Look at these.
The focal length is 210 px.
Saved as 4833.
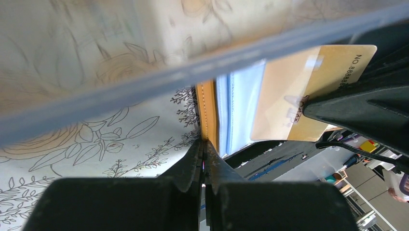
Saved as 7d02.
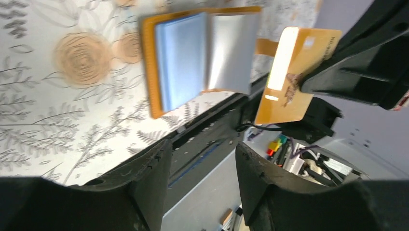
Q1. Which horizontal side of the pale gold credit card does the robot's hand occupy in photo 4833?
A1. Left.

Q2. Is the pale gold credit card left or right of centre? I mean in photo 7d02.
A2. Right.

